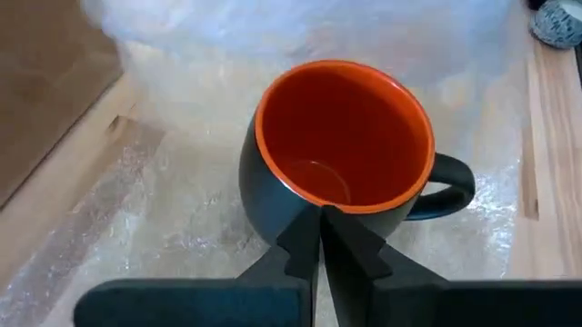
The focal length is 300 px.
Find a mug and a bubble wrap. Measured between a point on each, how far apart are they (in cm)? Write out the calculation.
Mug: pixel (338, 148), depth: about 18.2 cm
Bubble wrap: pixel (165, 227), depth: about 21.7 cm
Gap across the image: about 13.5 cm
Depth gap = 21.7 - 18.2 = 3.5 cm
Straight-line distance = sqrt(gap across the image^2 + depth gap^2) = sqrt(13.5^2 + 3.5^2) = 13.9 cm
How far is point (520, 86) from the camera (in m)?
0.33
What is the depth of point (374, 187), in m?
0.17
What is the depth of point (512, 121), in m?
0.30
